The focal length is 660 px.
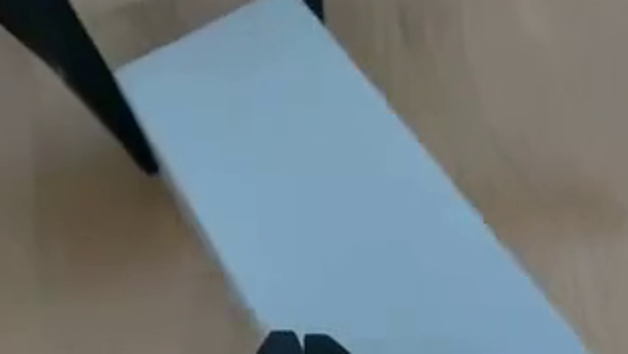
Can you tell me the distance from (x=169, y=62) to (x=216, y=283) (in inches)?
2.60

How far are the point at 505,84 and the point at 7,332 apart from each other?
7.20 inches

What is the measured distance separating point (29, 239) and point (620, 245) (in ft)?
0.598

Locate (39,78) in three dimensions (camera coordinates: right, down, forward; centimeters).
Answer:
(-10.4, -3.7, 24.2)

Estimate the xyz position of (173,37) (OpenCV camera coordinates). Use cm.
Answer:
(-5.3, -5.1, 24.6)

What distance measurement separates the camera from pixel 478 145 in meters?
0.225

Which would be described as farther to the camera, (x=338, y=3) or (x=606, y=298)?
(x=338, y=3)

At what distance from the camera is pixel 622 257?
0.657 feet

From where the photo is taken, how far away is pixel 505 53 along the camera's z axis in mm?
245

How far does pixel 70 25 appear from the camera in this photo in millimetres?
171

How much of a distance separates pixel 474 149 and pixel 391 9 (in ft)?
0.220

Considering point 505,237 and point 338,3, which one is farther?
point 338,3

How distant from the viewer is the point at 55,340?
187 millimetres

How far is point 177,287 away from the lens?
0.195 meters

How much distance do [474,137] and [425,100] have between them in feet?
0.071

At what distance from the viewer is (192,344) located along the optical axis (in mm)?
185

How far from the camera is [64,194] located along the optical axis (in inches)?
8.45

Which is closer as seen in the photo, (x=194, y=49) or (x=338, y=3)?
(x=194, y=49)

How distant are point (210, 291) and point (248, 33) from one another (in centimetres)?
7.5

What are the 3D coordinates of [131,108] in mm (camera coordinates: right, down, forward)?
(-50, -18, 178)

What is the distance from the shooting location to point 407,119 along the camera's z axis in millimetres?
232
